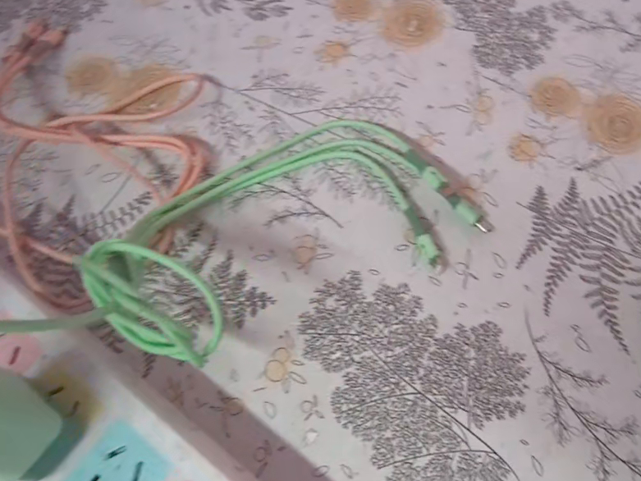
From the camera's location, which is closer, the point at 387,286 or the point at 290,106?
the point at 387,286

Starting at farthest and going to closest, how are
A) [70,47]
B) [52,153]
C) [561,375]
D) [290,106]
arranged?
[70,47], [52,153], [290,106], [561,375]

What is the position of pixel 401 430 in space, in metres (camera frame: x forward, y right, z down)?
(0.257, 0.039, 0.085)

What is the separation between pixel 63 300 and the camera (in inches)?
12.98

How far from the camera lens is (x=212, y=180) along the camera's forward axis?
1.111ft

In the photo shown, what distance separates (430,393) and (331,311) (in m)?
0.067

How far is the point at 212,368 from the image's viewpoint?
0.300m

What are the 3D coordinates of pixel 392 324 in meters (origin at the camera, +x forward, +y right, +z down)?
(0.281, 0.038, 0.041)

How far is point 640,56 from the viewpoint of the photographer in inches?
12.17

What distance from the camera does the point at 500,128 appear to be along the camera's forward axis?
314 mm

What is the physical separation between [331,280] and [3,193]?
18.7 cm

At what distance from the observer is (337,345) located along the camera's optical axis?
0.935 feet

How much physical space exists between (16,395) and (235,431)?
86 mm

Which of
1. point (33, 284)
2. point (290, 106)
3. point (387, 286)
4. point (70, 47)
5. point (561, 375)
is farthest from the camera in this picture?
point (70, 47)

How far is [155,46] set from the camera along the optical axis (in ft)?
1.348

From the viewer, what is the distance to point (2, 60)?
16.71 inches

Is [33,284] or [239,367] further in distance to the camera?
[33,284]

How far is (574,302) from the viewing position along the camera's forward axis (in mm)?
257

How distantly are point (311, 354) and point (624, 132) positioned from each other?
210 mm

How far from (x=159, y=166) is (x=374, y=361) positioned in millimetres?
176

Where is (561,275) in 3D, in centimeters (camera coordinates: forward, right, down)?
(26.5, 12.5, 1.7)

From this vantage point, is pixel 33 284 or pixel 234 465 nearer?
pixel 234 465

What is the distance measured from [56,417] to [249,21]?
25.6cm
